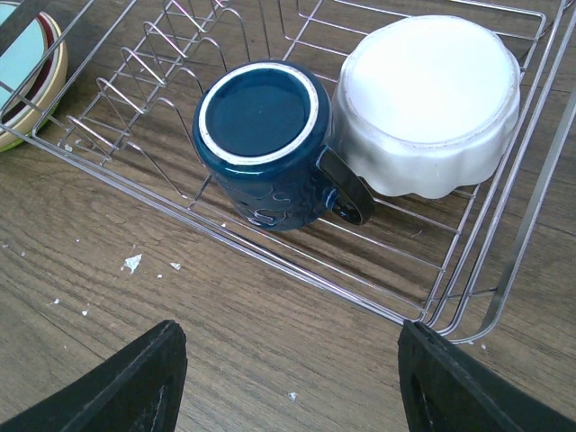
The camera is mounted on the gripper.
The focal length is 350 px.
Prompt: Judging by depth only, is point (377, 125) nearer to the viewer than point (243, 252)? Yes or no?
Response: yes

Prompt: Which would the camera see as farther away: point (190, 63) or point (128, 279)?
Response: point (190, 63)

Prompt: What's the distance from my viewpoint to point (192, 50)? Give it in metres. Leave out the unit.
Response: 0.393

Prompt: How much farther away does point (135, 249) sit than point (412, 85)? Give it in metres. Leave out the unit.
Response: 0.081

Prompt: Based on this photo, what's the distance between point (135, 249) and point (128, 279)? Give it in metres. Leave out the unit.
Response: 0.027

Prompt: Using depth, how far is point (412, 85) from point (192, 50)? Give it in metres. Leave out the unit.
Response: 0.267

